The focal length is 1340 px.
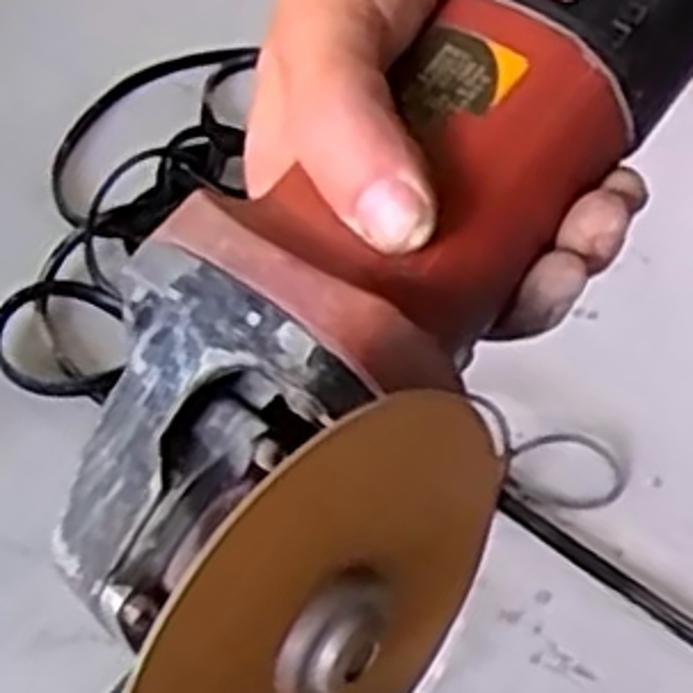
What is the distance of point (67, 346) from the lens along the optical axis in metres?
1.313

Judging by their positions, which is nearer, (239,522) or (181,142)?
(239,522)

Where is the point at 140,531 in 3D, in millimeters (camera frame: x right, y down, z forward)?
(-40, 35, 262)

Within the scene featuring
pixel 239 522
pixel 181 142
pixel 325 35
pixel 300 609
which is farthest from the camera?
pixel 181 142

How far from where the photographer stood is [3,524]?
1.134 meters

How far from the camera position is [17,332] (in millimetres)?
1315

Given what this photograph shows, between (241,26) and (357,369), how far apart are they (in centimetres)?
180.4

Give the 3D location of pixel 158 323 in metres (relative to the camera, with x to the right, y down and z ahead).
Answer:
(-0.038, -0.005, 0.275)

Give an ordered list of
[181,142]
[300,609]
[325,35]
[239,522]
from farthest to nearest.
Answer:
1. [181,142]
2. [325,35]
3. [300,609]
4. [239,522]

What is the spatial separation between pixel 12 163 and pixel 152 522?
5.036 ft

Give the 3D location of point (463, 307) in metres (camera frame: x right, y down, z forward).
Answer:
(0.026, -0.009, 0.302)

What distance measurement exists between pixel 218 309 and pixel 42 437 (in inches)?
38.21

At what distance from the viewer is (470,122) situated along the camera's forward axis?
0.948ft

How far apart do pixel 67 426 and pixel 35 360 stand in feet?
0.330

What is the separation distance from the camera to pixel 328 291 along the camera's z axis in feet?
0.873

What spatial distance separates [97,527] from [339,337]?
0.196ft

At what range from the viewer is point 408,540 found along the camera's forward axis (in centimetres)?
27.5

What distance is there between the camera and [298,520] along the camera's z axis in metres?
0.238

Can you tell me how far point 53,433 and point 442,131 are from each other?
97.3cm

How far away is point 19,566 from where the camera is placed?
43.40 inches

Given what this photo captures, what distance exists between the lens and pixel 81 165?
5.047ft

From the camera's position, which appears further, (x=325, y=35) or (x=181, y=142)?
(x=181, y=142)
